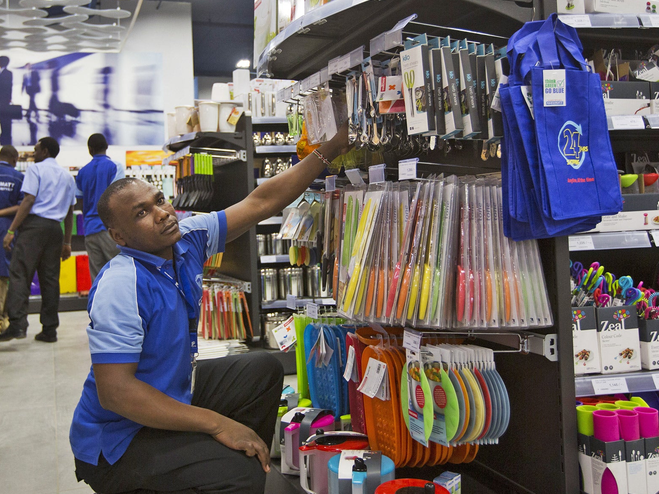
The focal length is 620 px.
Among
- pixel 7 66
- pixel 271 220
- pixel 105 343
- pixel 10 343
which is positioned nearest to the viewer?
pixel 105 343

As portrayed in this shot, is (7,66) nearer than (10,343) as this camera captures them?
No

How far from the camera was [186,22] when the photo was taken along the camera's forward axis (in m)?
10.8

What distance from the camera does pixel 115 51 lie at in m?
9.34

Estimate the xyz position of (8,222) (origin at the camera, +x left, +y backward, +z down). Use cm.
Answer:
(336, -643, -26)

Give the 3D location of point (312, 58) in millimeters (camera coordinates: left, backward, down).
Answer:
(74, -2610, -799)

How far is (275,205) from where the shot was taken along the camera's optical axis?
2.36 metres

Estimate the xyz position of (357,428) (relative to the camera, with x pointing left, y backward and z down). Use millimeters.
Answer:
(-99, -2212, 652)

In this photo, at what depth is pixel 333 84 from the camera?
2277 mm

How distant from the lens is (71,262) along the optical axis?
28.1 feet

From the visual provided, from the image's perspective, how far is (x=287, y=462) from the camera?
2312 millimetres

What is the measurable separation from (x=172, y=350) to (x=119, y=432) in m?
0.30

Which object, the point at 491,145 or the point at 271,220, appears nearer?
the point at 491,145

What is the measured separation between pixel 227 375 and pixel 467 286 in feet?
3.26

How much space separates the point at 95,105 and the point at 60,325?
13.0 feet

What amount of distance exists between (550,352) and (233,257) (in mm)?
3544

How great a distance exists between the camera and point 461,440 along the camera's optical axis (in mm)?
1788

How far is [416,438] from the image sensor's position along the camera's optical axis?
5.93 ft

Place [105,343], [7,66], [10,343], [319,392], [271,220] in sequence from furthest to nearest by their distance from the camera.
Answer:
1. [7,66]
2. [10,343]
3. [271,220]
4. [319,392]
5. [105,343]

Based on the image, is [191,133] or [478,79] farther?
[191,133]

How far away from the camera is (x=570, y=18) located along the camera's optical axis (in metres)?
2.00

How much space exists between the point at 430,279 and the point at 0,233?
18.8 feet

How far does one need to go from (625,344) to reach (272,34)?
6.03ft
